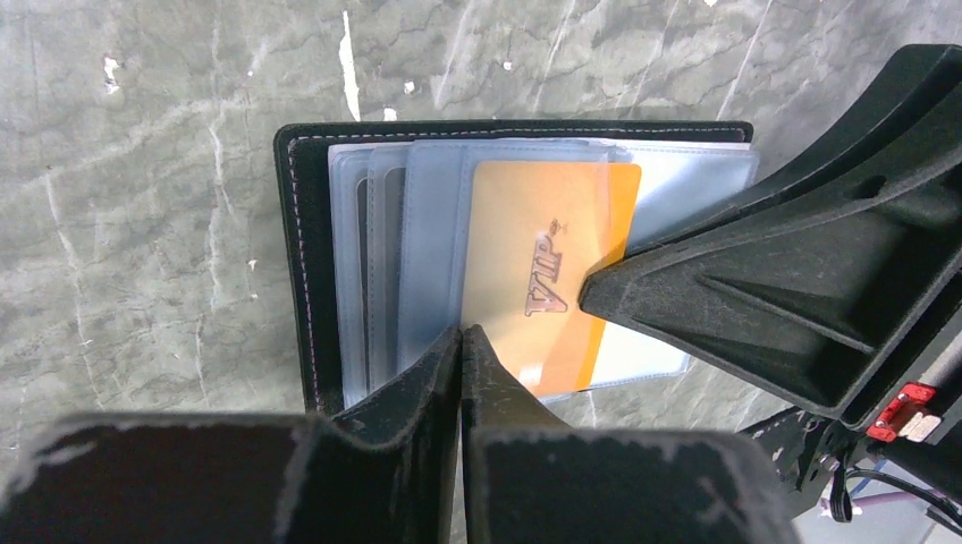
Q: If the image is split into two equal columns numbered 0 and 1 from the right, which holds the open card holder at (x=302, y=262), column 1 or column 0?
A: column 1
Q: Turned upside down by a half turn, would the image show the open card holder at (x=302, y=262) in its left half?
A: no
